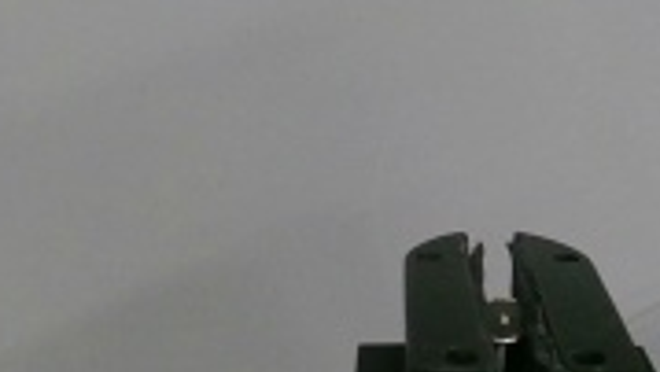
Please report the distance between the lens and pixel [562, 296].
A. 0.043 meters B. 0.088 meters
B. 0.088 meters
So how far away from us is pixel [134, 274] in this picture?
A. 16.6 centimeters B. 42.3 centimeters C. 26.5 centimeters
A. 16.6 centimeters
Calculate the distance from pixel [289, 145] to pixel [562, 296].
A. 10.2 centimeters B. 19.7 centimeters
A. 10.2 centimeters
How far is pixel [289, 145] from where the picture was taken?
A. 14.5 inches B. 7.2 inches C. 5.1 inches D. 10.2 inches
B. 7.2 inches
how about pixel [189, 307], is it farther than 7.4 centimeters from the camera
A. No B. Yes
B. Yes
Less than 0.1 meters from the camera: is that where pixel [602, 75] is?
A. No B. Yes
A. No
